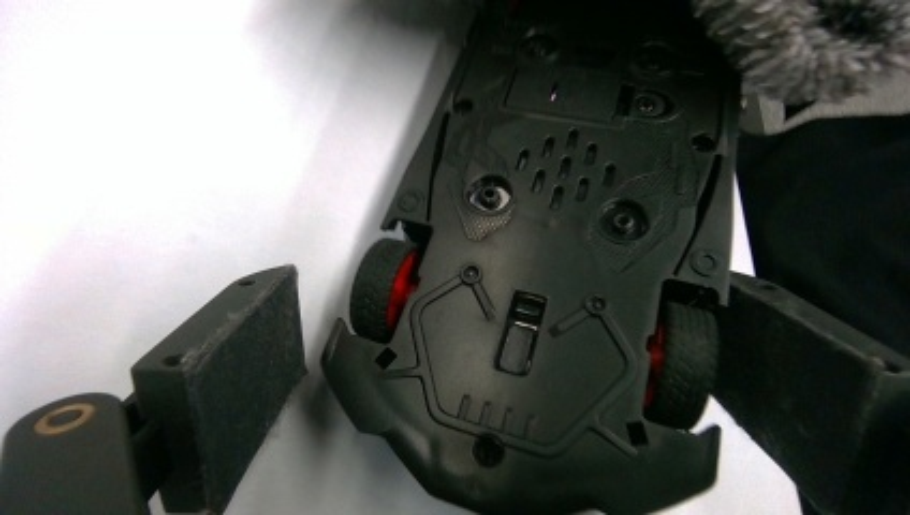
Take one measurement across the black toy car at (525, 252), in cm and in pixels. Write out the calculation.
Physical size ≈ 6.3 cm
Edges: (377, 244), (726, 265)
Size in the image = sqrt((726 - 377)^2 + (265 - 244)^2) = 350 px
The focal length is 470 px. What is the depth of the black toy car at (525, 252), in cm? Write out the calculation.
Distance from the camera = focal length * physical size / size in the image = 470 * 6.3 / 350 = 8.5 cm
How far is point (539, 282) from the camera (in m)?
0.082
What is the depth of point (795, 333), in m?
0.074
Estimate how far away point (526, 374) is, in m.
0.076
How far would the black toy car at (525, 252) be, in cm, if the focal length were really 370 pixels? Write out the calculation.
Distance from the camera = focal length * physical size / size in the image = 370 * 6.3 / 350 = 6.7 cm
